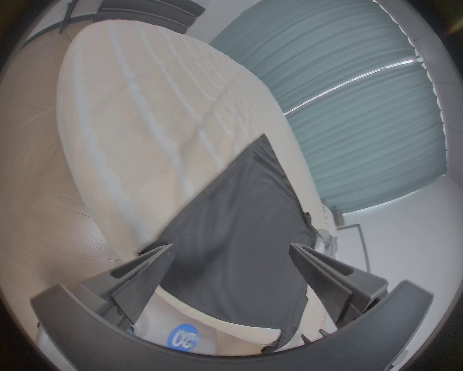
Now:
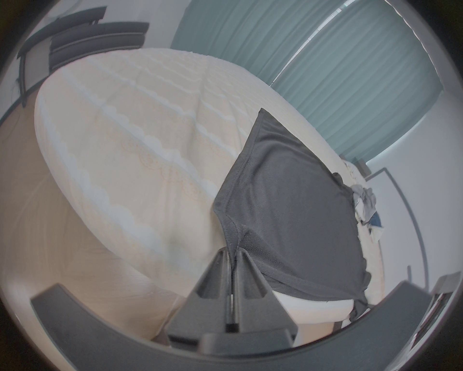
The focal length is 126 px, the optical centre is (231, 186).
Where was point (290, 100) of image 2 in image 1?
[297, 134]
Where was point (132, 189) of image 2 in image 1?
[128, 163]
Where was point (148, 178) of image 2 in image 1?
[144, 159]
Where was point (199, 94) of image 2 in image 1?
[214, 101]
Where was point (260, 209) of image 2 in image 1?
[222, 218]
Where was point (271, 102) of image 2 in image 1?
[277, 129]
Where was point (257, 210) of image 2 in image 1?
[219, 218]
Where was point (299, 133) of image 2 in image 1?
[289, 167]
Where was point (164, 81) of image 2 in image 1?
[190, 76]
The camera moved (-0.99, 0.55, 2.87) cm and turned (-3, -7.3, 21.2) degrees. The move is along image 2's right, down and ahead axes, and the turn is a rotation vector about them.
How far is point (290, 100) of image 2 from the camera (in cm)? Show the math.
Same point in image 1: (297, 134)
Lens distortion: too large to triangulate
Estimated depth: about 124.4 cm
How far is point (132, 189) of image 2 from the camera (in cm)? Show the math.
Same point in image 1: (128, 163)
Lens distortion: too large to triangulate
Estimated depth: about 9.3 cm
